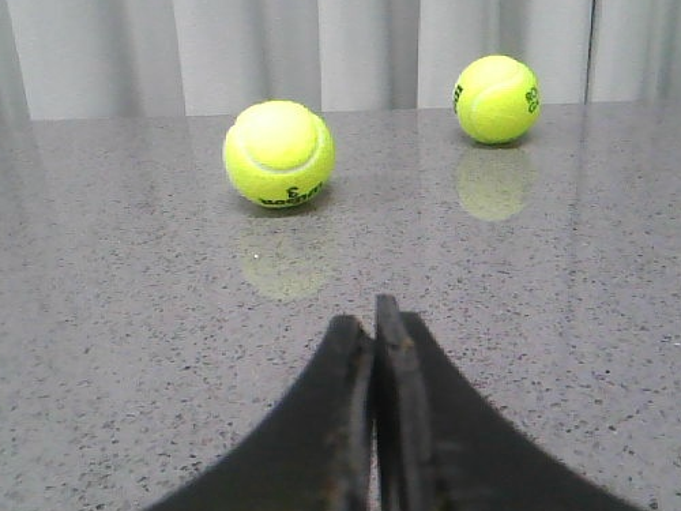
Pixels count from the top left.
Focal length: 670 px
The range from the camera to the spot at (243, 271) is 36 centimetres.
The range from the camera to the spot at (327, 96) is 66 centimetres.
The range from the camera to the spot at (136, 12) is 66 centimetres.
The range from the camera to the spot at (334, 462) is 7 centimetres.
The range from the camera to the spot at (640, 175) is 44 centimetres.
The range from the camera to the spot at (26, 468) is 24 centimetres.
